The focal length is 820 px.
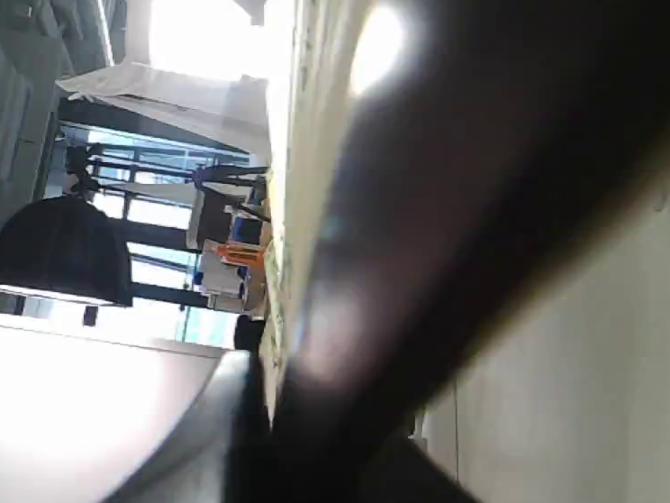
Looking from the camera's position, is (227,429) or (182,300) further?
(182,300)

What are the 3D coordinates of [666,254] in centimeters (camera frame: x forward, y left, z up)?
(59.6, -23.3, -0.2)

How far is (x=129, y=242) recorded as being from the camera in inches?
167.65

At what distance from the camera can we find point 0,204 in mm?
5732

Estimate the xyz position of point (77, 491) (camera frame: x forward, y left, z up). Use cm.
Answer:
(389.1, 121.9, -113.6)

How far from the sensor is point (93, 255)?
3751 millimetres

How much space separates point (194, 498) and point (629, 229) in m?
0.622

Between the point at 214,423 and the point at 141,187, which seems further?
the point at 141,187

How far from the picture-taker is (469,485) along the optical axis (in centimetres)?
89.3

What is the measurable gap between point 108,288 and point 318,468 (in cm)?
383.6

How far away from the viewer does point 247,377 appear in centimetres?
10.7

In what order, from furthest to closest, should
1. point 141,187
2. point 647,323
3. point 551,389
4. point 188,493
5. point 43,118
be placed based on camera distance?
point 43,118, point 141,187, point 551,389, point 647,323, point 188,493

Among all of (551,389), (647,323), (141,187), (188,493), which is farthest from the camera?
(141,187)

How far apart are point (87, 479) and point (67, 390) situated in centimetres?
44.6

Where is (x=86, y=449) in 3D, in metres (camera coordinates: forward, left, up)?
(3.961, 1.200, -0.955)

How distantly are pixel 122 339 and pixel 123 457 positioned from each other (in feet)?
1.926

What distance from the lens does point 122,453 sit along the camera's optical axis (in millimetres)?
3958

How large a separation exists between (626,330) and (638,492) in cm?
11.7

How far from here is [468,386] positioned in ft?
3.071

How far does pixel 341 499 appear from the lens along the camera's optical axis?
0.260 ft

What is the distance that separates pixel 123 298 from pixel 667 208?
11.557 feet

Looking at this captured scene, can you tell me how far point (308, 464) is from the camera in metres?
0.084
